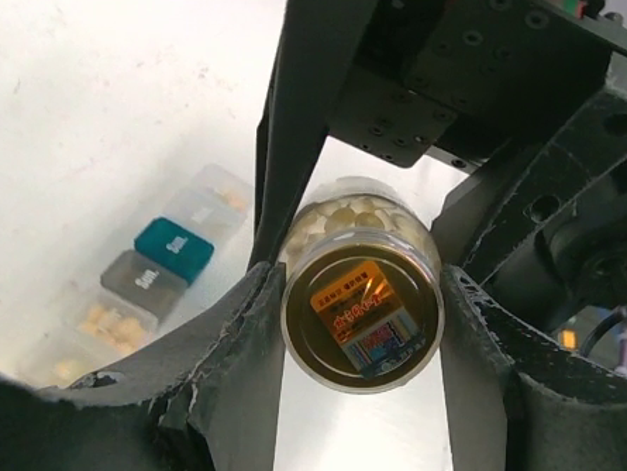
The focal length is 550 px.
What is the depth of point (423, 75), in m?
0.16
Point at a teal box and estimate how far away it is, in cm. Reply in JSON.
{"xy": [171, 246], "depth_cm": 31.0}
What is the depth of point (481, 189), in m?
0.18
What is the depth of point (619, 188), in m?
0.32
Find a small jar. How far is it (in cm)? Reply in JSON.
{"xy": [361, 302], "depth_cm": 13.3}
